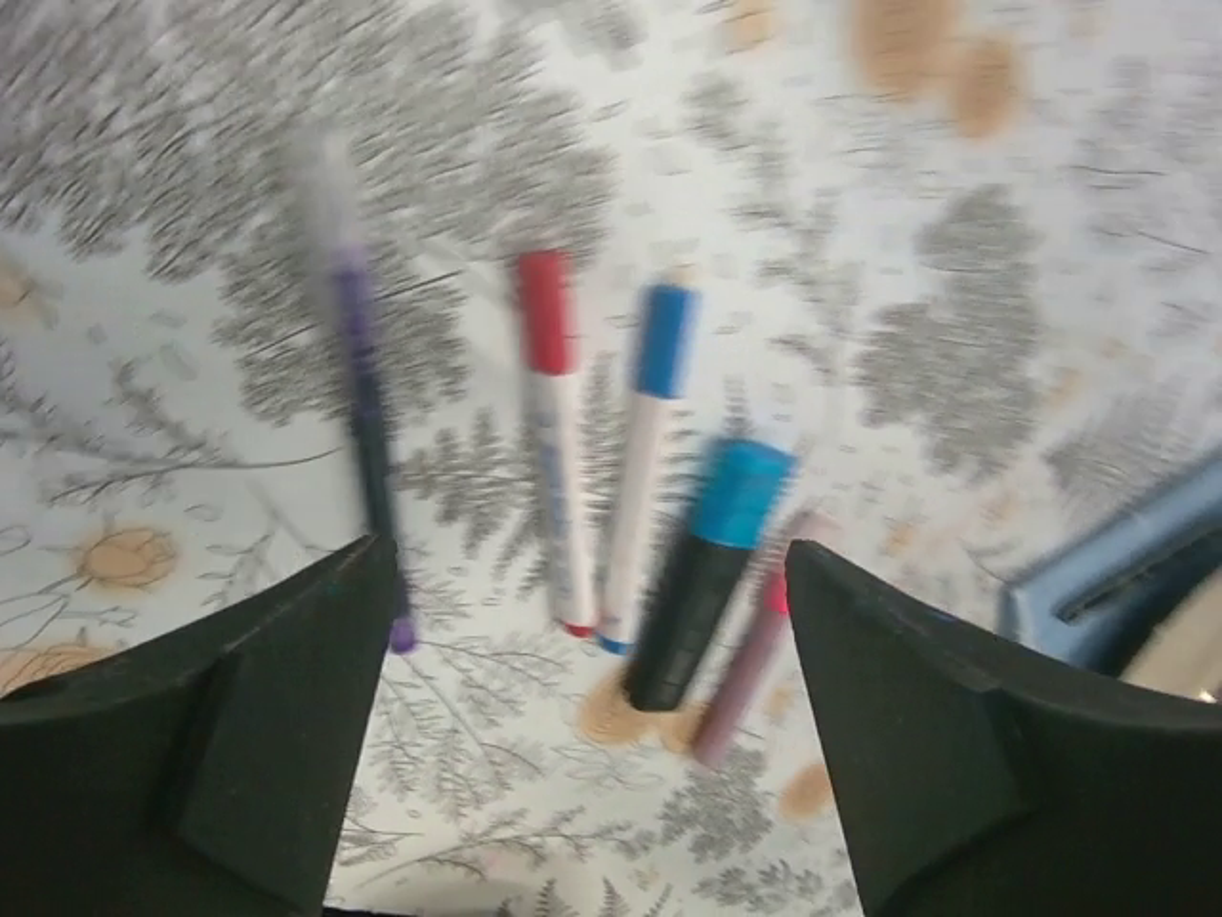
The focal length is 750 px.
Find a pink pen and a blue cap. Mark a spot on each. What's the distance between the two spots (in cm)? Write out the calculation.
Pink pen: pixel (749, 660), depth ≈ 29.5 cm
Blue cap: pixel (663, 342), depth ≈ 21.2 cm
Difference across the image ≈ 11.9 cm
Depth difference = 29.5 − 21.2 = 8.3 cm
Distance = √(difference across the image² + depth difference²) = √(11.9² + 8.3²) = 14.5 cm
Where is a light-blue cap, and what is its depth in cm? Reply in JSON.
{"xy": [743, 490], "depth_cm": 24.0}
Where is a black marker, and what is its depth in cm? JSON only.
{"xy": [688, 619], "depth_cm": 25.7}
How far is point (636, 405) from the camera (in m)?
0.22
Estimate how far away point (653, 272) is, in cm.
21.0
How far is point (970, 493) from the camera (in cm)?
31.8
